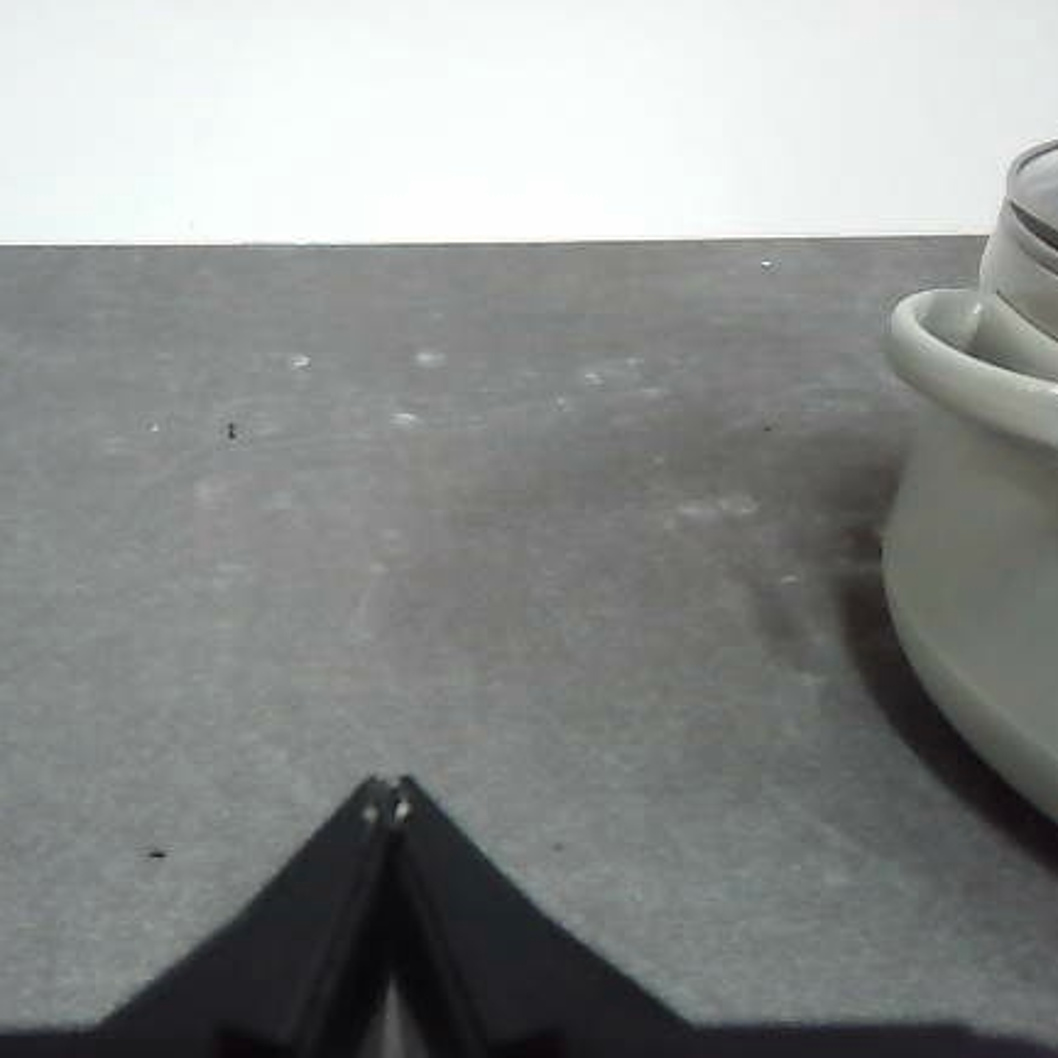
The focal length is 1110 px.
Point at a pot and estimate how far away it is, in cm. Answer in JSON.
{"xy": [1032, 515], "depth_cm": 25.3}
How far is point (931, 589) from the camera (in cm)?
29.7
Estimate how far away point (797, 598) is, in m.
0.380
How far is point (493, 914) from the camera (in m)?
0.095
